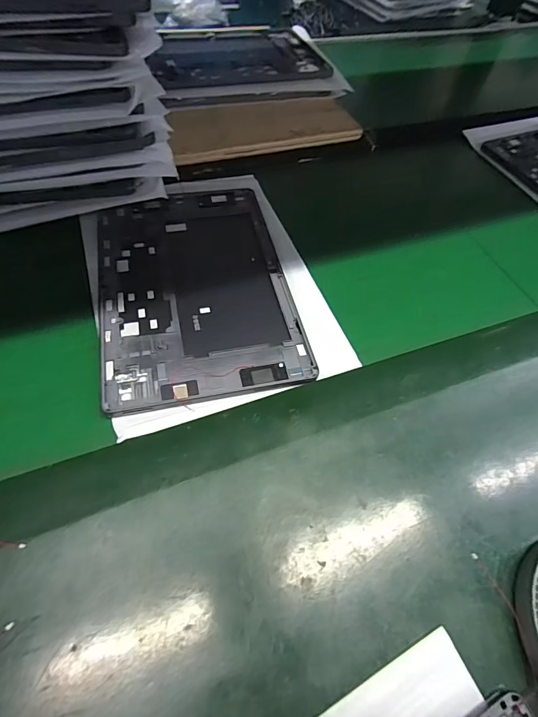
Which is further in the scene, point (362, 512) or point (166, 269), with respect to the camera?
point (166, 269)

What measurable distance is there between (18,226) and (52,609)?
348 mm

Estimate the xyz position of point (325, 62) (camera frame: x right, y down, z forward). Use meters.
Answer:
(0.080, -0.418, 0.567)

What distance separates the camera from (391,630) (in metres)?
0.24

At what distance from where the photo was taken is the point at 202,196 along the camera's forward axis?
443mm

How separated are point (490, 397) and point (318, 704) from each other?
0.24 meters

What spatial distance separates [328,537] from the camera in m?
0.26

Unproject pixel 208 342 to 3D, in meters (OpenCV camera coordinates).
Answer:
(-0.051, -0.014, 0.339)

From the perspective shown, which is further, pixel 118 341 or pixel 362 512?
pixel 118 341

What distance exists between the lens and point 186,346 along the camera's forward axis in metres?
0.33

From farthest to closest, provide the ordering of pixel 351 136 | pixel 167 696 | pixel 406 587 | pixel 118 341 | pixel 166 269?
pixel 351 136 → pixel 166 269 → pixel 118 341 → pixel 406 587 → pixel 167 696

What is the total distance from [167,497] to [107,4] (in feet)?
1.08

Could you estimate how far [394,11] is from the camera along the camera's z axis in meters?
0.74

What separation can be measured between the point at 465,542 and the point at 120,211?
0.43m

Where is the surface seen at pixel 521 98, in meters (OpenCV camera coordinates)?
(0.682, -0.702, 1.081)

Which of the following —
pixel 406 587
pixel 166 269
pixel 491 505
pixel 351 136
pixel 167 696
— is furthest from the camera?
pixel 351 136

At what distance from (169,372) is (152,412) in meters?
0.04

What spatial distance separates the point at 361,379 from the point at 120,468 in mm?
193

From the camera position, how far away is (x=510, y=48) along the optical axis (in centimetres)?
83.8

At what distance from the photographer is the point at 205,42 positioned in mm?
582

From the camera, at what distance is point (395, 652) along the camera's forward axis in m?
0.23

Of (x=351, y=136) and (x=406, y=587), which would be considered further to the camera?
(x=351, y=136)

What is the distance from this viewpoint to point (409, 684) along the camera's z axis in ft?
0.77
